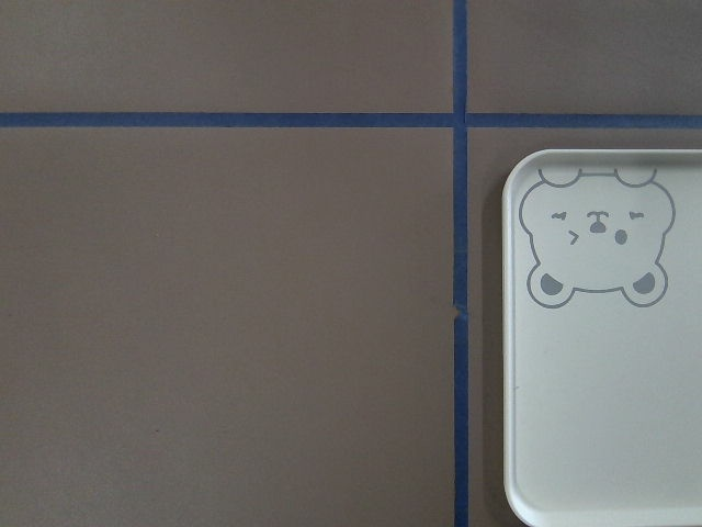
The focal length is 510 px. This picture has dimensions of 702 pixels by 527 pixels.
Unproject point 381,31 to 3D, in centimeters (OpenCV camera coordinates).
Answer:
(2.1, -16.6, 36.0)

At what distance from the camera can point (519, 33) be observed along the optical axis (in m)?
0.36

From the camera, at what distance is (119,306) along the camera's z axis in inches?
14.01

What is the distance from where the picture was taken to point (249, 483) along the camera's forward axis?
14.12 inches

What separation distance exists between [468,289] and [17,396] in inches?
12.81

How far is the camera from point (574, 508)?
36.0 cm

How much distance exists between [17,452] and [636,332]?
1.459 ft

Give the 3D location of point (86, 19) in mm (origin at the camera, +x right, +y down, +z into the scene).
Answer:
(-185, -172, 354)

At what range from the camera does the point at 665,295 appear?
364 mm

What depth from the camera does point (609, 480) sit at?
1.187ft

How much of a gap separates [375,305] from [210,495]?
0.580 ft

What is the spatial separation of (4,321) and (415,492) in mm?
311

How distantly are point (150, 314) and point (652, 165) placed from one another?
0.37 meters

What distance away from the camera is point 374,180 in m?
0.36

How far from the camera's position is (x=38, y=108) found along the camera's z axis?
13.94 inches

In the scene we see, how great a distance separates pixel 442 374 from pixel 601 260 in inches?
5.48

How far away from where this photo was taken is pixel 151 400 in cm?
35.7

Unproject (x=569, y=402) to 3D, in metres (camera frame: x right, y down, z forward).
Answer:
(0.155, 0.096, 0.361)
